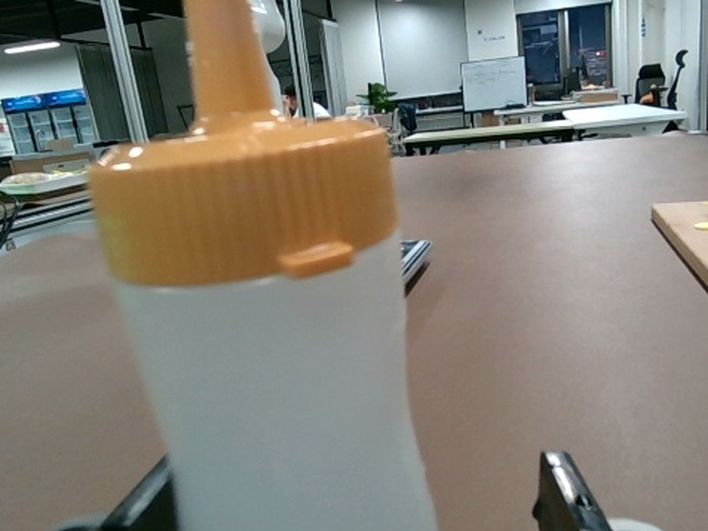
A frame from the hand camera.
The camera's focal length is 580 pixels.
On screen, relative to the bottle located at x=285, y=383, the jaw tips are lower.
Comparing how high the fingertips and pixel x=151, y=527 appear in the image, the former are higher.
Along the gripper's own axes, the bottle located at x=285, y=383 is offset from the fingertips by 9 mm to the left, 49 mm up and 73 mm back.
